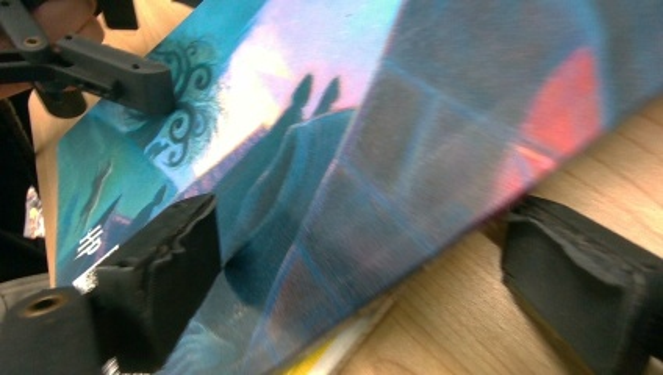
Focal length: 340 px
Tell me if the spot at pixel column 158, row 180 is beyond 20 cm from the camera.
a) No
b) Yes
a
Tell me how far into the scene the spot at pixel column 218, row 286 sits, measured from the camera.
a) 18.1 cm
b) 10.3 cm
b
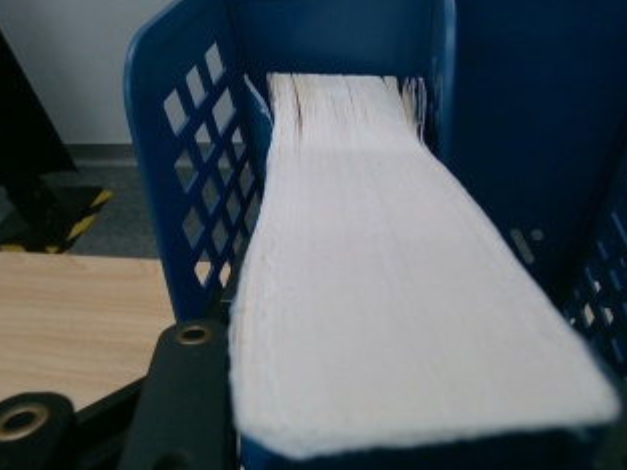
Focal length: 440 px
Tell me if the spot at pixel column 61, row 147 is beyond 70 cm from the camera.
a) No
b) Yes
b
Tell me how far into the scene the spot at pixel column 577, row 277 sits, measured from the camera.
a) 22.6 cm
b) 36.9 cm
a
